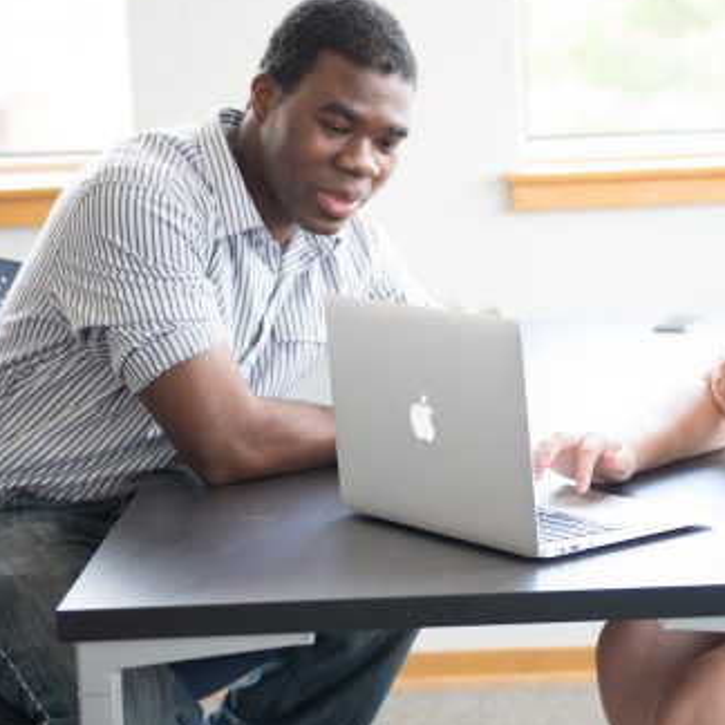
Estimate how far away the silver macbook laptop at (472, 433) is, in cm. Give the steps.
Endpoints: (338, 466), (707, 525)
Physical size: about 35.3 cm
Size in pixels = sqrt((707 - 338)^2 + (525 - 466)^2) = 374 px
Focal length: about 1900 px
Depth = focal length * physical size / size in pixels = 1900 * 35.3 / 374 = 179.3 cm
